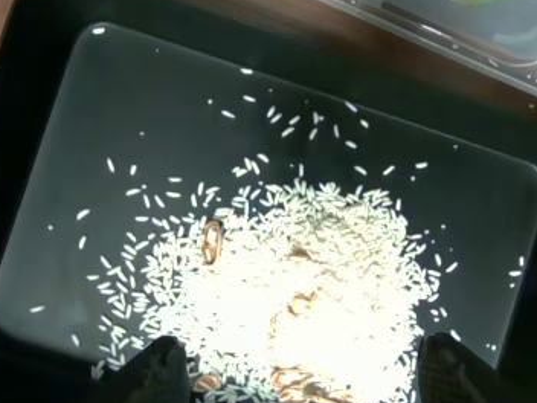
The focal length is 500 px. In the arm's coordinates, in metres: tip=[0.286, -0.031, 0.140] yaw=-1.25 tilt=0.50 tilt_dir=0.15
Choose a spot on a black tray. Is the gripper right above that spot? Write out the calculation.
Black tray: at (513, 197)
Where the gripper would land: (267, 267)
Gap right in the picture: about 0.124 m
Gap up in the picture: about 0.035 m
Picture right, in the arm's axes = (cos(yaw), sin(yaw)) = (cos(-1.25), sin(-1.25)) = (0.315, -0.949)
Picture up, in the arm's axes = (-sin(yaw), cos(yaw)) = (0.949, 0.315)
Move = gap right * picture right + gap up * picture up = 0.124 * (0.315, -0.949) + 0.035 * (0.949, 0.315) = (0.072, -0.107) m
Goal = tip + move = (0.286, -0.031) + (0.072, -0.107) = (0.358, -0.138) m
Distance to move = sqrt(0.072^2 + (-0.107)^2) = 0.129 m
Lined up (within 0.02 m)? 0.129 >= 0.02, so no
